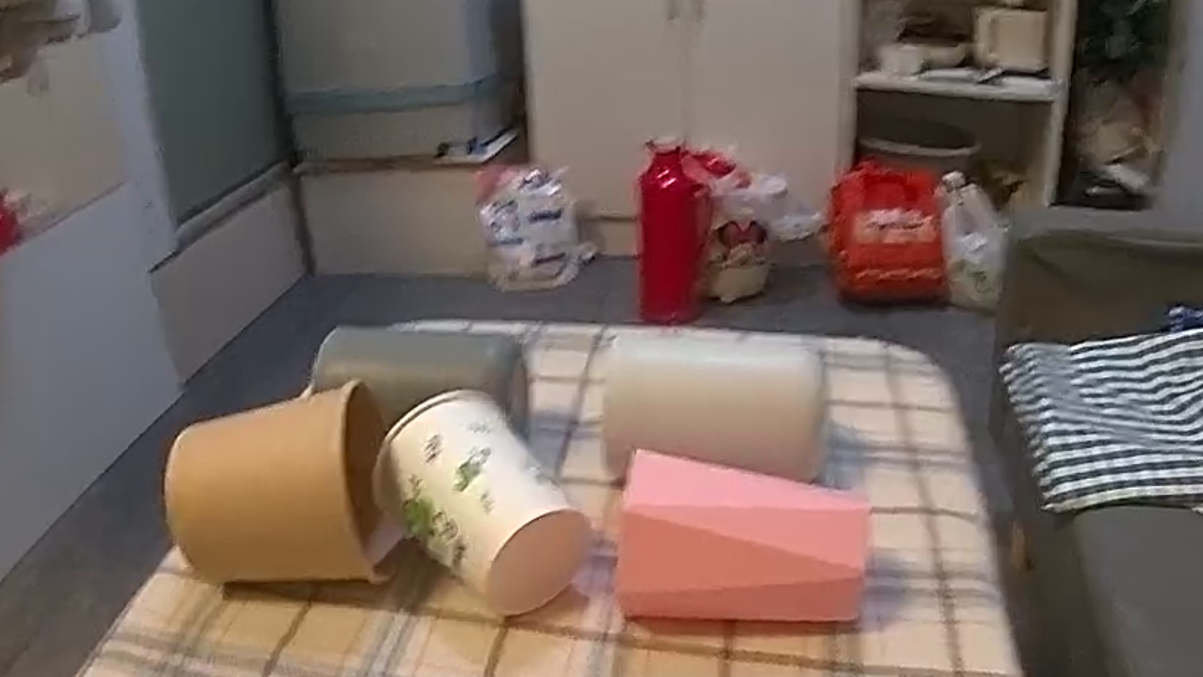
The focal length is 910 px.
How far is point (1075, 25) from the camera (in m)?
1.726
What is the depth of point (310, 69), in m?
1.863
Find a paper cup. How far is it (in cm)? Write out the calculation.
Pixel: (478, 500)
Edge pixels: (410, 413), (553, 598)
Span in pixels = sqrt((553 - 410)^2 + (598 - 413)^2) = 234 px
Physical span: about 10.1 cm
Depth = focal length * physical span / span in pixels = 910 * 10.1 / 234 = 39.3 cm
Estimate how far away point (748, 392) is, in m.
0.414
